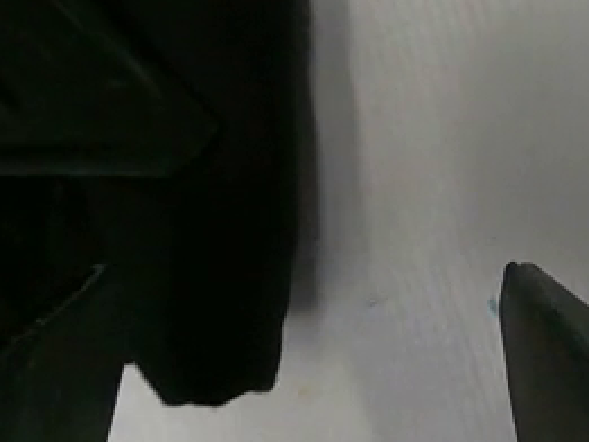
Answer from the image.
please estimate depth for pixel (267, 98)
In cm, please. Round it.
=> 18 centimetres
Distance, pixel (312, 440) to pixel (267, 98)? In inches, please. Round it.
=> 3 inches
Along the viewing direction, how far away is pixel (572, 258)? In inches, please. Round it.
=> 7 inches
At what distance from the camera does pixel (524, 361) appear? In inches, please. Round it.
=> 5 inches
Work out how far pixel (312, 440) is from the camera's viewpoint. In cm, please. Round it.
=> 22 centimetres
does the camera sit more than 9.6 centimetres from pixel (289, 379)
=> Yes
